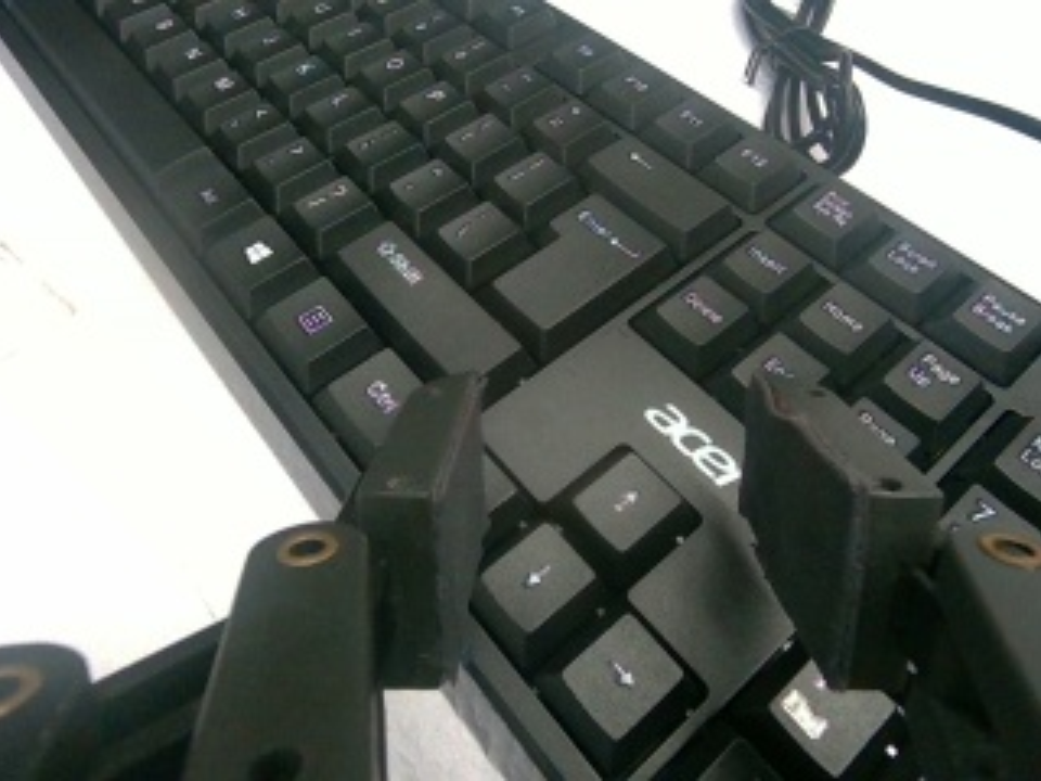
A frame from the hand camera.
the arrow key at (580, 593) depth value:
10.8 cm
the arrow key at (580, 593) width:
1.8 cm
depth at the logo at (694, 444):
12.5 cm
